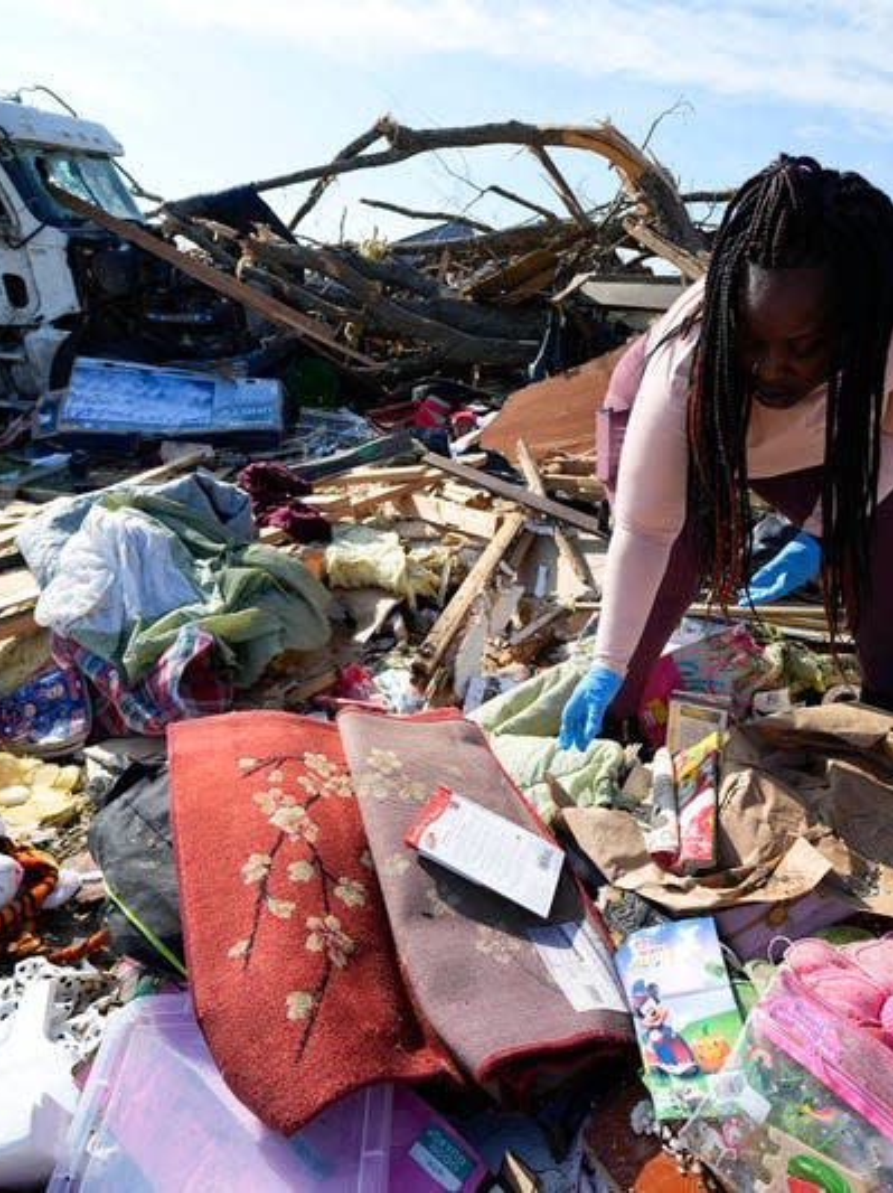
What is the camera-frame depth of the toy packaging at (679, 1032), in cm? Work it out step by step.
Edges: (645, 927), (690, 1117)
True span across the line of sight ≈ 37.0 cm
Span in the image = √((690 - 645)² + (1117 - 927)²) = 195 px
Focal length ≈ 810 px
Depth = focal length × true span / span in the image = 810 × 37.0 / 195 = 153.7 cm
